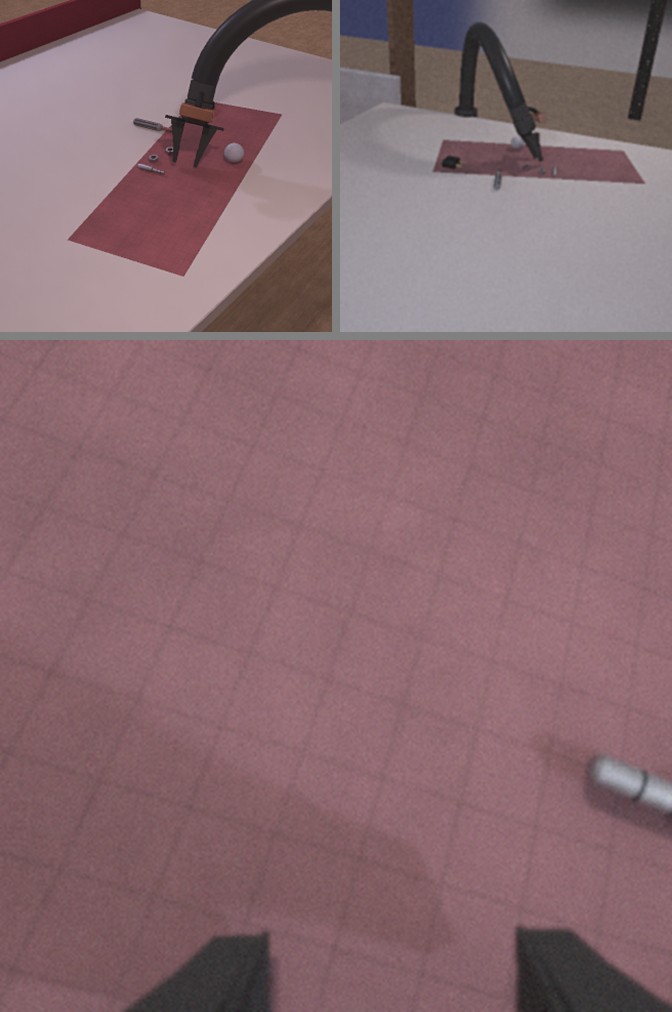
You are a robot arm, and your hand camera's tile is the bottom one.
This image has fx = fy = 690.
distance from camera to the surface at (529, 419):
6 inches
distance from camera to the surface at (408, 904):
5 inches
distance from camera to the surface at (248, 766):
5 inches
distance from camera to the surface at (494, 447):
6 inches
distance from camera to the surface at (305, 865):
5 inches
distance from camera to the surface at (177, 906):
4 inches
